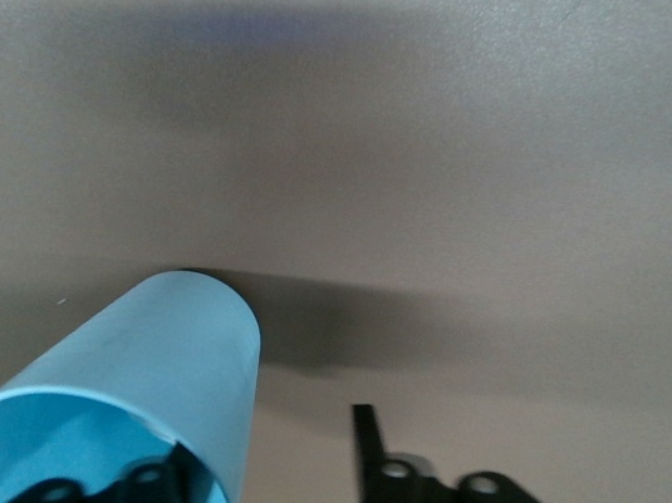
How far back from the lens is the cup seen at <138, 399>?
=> about 11.7 centimetres
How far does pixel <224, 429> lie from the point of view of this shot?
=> about 13.4 centimetres
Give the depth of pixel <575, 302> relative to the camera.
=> about 18.7 centimetres
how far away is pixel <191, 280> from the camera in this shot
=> about 18.7 centimetres
